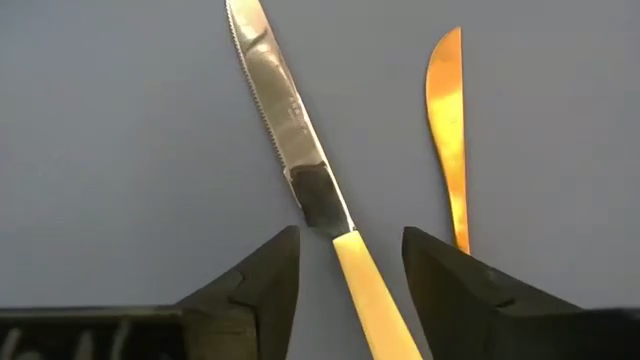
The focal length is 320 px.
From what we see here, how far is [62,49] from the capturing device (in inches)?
4.31

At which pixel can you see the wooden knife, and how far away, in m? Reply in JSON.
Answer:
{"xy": [447, 130], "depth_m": 0.125}

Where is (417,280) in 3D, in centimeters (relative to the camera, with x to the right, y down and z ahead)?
(2.7, 2.8, 9.3)

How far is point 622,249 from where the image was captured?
136 mm

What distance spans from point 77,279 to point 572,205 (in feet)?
0.622

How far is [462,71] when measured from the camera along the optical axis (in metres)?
0.129

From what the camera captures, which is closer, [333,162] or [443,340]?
[443,340]

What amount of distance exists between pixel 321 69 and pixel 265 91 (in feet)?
0.075

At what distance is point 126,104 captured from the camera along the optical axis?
0.112 meters

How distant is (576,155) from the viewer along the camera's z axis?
134 mm

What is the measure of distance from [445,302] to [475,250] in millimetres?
58

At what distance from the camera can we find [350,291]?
116 mm

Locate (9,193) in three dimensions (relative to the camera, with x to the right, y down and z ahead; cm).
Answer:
(-10.4, 0.3, 10.6)

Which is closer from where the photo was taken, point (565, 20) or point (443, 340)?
point (443, 340)

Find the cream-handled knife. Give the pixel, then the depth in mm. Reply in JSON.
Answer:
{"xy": [299, 150], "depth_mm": 116}

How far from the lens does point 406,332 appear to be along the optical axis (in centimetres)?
11.7

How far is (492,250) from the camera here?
12.8 centimetres

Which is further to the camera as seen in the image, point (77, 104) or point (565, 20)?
point (565, 20)

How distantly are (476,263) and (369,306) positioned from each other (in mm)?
50
